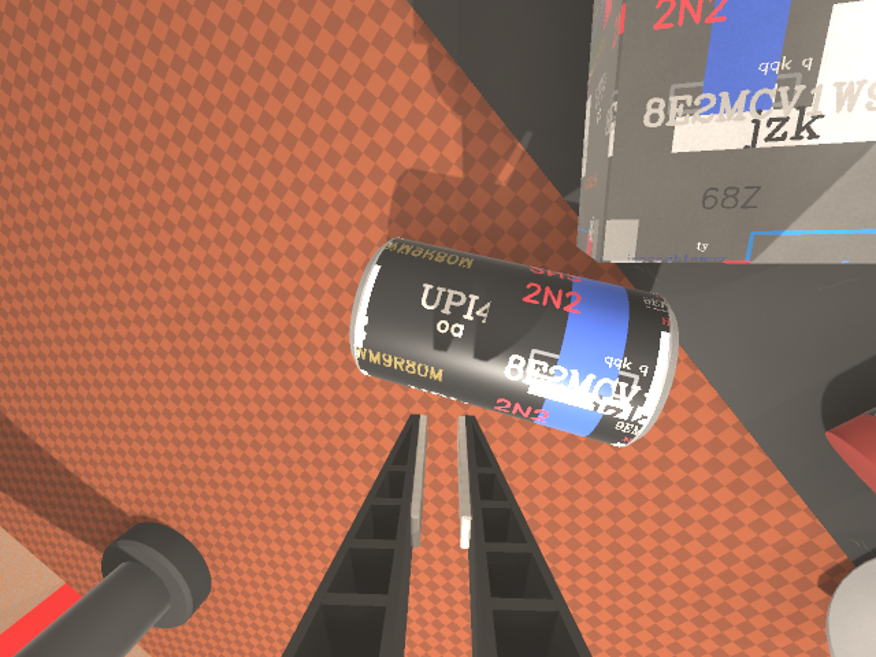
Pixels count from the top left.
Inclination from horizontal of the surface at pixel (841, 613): 90 degrees
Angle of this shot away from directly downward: 21 degrees
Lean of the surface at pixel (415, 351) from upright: 83 degrees
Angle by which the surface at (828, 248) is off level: 0 degrees
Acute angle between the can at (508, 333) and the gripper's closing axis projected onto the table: 10 degrees
